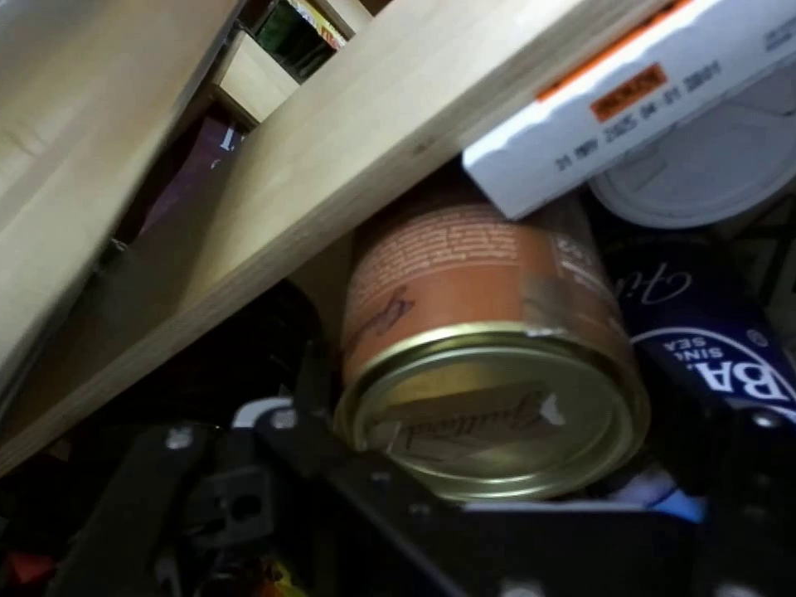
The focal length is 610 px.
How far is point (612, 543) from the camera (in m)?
0.09
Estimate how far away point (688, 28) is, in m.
0.12
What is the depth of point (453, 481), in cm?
17.2
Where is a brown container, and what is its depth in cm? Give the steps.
Location: (443, 274)
Edges: (342, 327), (631, 350)
Apparent size = √((631 - 342)² + (350 - 327)²) = 290 px
Actual size ≈ 6.8 cm
Depth = focal length × actual size / apparent size = 610 × 6.8 / 290 = 14.3 cm
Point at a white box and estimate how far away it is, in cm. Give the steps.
Location: (650, 99)
Edges: (624, 44), (671, 126)
Apparent size = √((671 - 624)² + (126 - 44)²) = 95 px
Actual size ≈ 2.0 cm
Depth = focal length × actual size / apparent size = 610 × 2.0 / 95 = 12.8 cm
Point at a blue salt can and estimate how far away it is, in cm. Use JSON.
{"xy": [716, 323], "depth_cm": 18.3}
